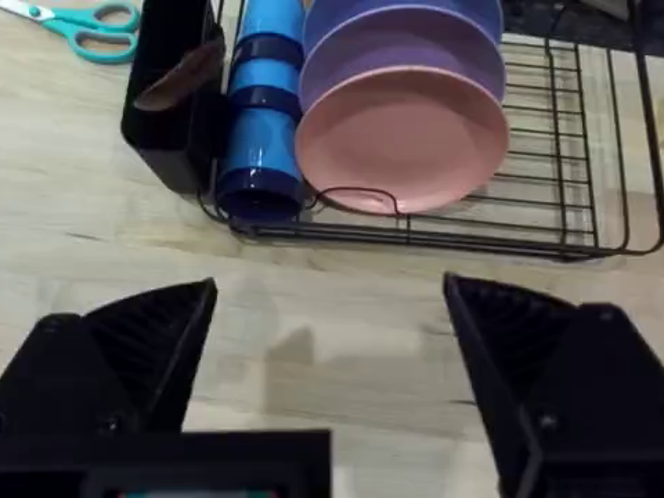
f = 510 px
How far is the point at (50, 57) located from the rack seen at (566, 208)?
approximately 0.578 metres
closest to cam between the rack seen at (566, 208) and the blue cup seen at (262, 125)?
the blue cup
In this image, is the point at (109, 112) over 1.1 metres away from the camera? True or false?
false
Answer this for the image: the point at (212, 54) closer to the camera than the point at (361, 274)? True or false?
true
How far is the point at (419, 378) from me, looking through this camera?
approximately 0.478 metres
